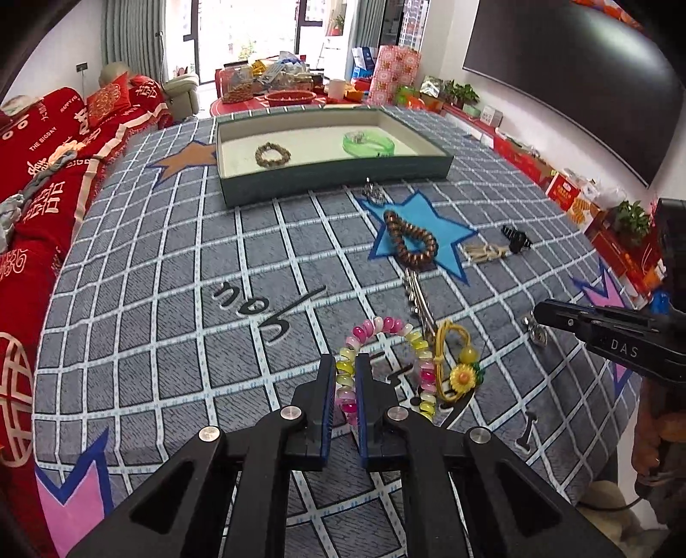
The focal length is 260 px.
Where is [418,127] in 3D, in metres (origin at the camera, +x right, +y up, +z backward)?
(0.152, 0.351, -0.464)

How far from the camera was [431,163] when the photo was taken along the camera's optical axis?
11.65 inches

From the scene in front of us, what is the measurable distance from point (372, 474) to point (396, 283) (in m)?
0.14

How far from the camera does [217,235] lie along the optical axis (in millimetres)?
214

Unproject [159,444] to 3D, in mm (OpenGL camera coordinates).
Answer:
(-113, -90, -111)

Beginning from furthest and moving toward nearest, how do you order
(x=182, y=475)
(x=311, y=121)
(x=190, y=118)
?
1. (x=190, y=118)
2. (x=311, y=121)
3. (x=182, y=475)

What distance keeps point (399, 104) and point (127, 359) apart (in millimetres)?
2889

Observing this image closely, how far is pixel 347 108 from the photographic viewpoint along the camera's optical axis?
1.259 feet

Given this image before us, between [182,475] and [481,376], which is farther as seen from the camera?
[481,376]

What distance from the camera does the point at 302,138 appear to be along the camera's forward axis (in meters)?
0.35

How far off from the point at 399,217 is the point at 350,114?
0.972 ft

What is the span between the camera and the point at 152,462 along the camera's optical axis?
102 millimetres

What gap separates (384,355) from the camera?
167mm

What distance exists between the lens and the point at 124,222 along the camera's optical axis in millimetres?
219

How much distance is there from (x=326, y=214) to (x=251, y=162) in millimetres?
146

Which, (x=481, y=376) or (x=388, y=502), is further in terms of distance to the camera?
(x=481, y=376)

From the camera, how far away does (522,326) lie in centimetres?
19.1
